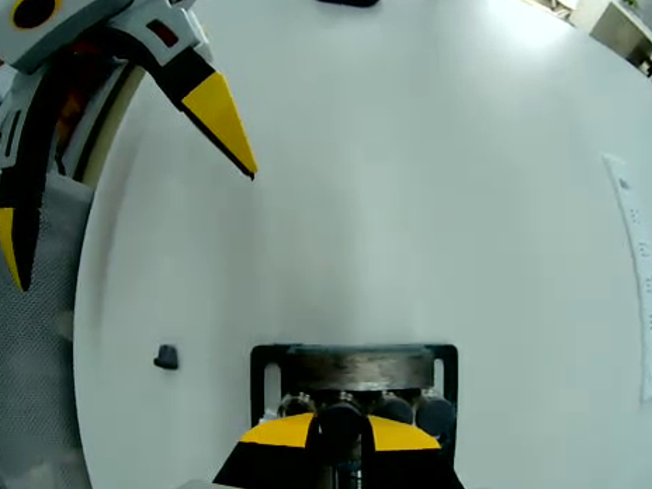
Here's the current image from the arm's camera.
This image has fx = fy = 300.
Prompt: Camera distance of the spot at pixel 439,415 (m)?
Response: 0.113 m

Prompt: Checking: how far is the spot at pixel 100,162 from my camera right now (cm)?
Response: 118.8 cm

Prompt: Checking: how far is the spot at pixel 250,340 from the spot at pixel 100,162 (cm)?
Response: 158.4 cm

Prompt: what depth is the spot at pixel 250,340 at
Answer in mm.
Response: 190 mm

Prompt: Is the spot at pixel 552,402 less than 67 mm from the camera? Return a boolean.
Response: false

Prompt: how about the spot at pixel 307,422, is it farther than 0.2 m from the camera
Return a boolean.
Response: false

